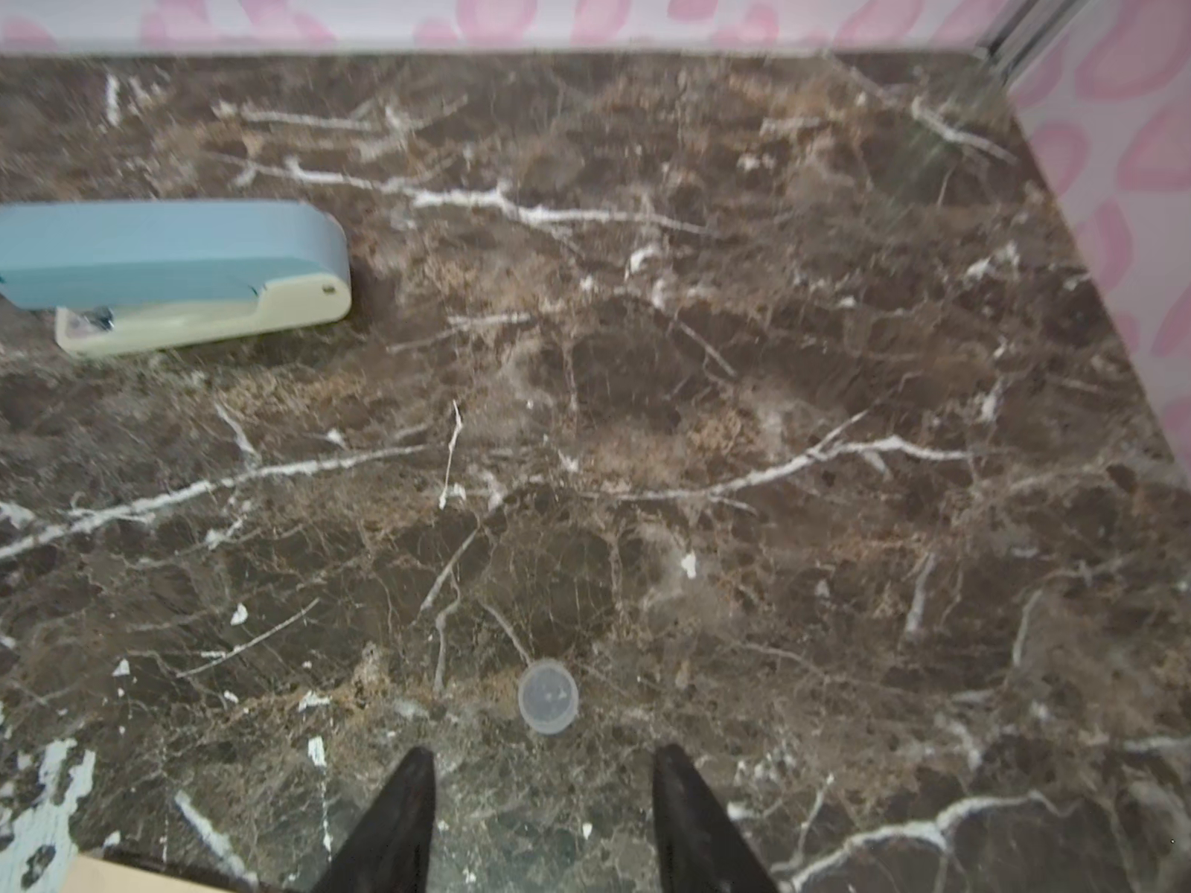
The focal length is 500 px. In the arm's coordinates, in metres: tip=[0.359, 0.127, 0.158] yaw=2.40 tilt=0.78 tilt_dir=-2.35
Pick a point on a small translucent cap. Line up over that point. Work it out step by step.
Small translucent cap: at (548, 696)
Spot straight below the gripper: (526, 665)
Gap right in the image ~ 0.011 m
Gap up in the image ~ -0.012 m
Image right, in the arm's axes = (cos(yaw), sin(yaw)) = (cos(2.40), sin(2.40)) = (-0.737, 0.675)
Image up, in the arm's axes = (-sin(yaw), cos(yaw)) = (-0.675, -0.737)
Move = gap right * image right + gap up * image up = 0.011 * (-0.737, 0.675) + (-0.012) * (-0.675, -0.737) = (0.000, 0.016) m
New position = tip + move = (0.359, 0.127) + (0.000, 0.016) = (0.359, 0.143) m
Length of the move = sqrt(0.000**2 + 0.016**2) = 0.016 m
Lined up to begin with (within 0.02 m)? 0.016 < 0.02, so yes
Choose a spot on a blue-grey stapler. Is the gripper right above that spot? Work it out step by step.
Blue-grey stapler: at (155, 274)
Spot straight below the gripper: (526, 665)
Gap right in the image ~ -0.170 m
Gap up in the image ~ 0.162 m
Image right, in the arm's axes = (cos(yaw), sin(yaw)) = (cos(2.40), sin(2.40)) = (-0.737, 0.675)
Image up, in the arm's axes = (-sin(yaw), cos(yaw)) = (-0.675, -0.737)
Move = gap right * image right + gap up * image up = -0.170 * (-0.737, 0.675) + 0.162 * (-0.675, -0.737) = (0.016, -0.234) m
New position = tip + move = (0.359, 0.127) + (0.016, -0.234) = (0.375, -0.107) m
Length of the move = sqrt(0.016**2 + (-0.234)**2) = 0.235 m
Lined up (within 0.02 m)? 0.235 >= 0.02, so no
